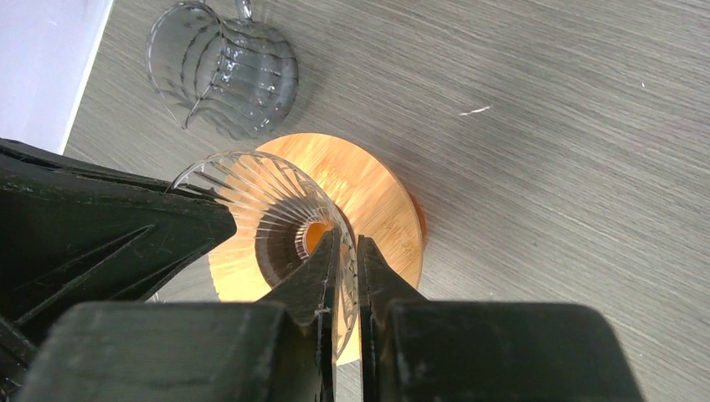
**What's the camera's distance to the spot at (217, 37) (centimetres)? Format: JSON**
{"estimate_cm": 32.4}

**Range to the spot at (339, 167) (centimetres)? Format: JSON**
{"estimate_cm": 17.8}

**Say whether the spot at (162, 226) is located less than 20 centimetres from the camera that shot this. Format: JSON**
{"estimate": true}

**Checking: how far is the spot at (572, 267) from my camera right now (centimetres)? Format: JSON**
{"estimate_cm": 27.1}

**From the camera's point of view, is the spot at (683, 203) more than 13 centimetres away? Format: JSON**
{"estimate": true}

